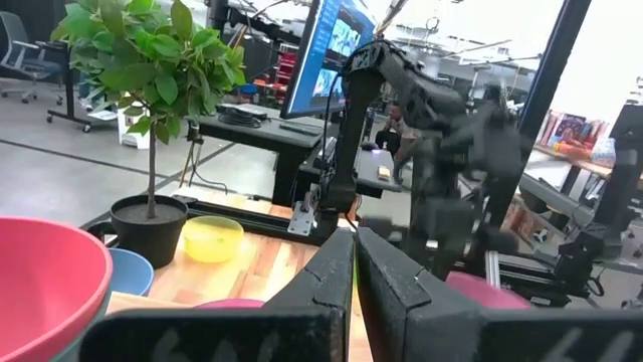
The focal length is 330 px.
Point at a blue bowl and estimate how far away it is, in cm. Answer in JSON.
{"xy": [133, 276], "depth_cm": 45.9}
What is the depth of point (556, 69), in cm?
60.3
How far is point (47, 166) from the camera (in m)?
2.77
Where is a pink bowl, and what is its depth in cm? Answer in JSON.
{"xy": [54, 257], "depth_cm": 23.1}
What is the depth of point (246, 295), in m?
0.55
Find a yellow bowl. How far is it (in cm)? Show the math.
Position in the image: (213, 232)
Edges: (184, 239), (241, 239)
Apparent span = 241 - 184 = 57 px
True span ≈ 10.6 cm
Distance from the camera = focal length · true span / apparent span = 330 · 10.6 / 57 = 61.4 cm
